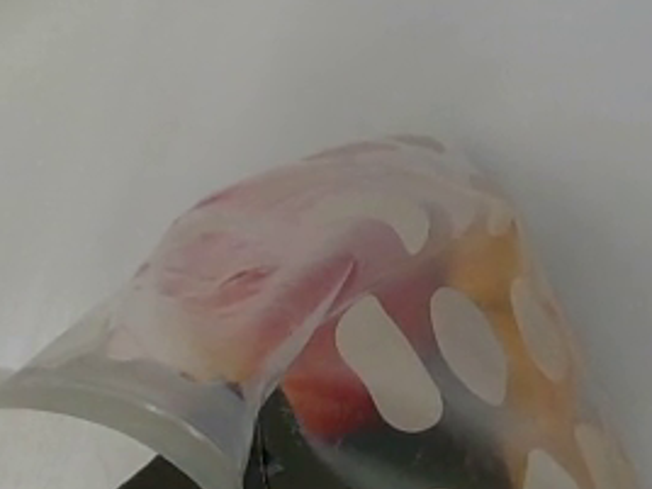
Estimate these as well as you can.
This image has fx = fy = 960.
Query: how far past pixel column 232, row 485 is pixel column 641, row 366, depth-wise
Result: 0.235 m
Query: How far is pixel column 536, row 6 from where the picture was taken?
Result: 0.377 m
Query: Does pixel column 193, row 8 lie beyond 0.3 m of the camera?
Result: yes
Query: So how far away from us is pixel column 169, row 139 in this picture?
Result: 0.400 m
